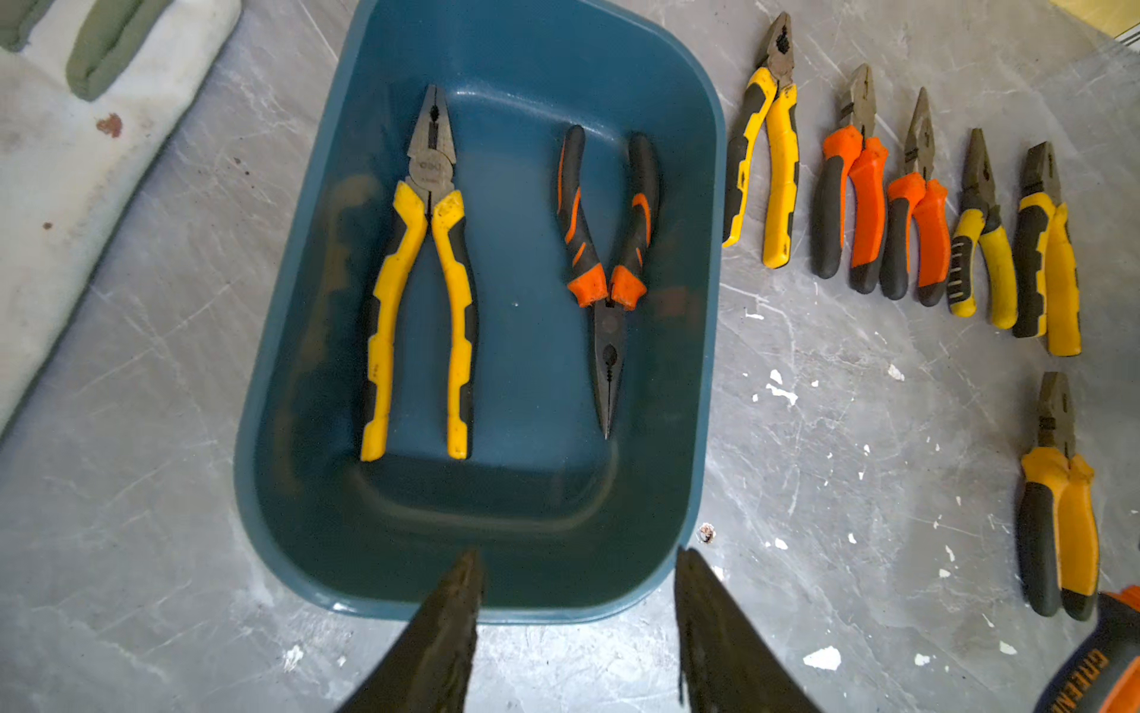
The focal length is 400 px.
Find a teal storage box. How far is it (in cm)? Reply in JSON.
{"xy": [576, 508], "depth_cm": 20.7}
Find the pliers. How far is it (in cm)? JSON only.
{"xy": [425, 199], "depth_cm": 19.6}
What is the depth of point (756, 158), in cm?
27.6
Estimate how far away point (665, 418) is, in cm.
18.7
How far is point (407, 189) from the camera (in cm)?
19.3
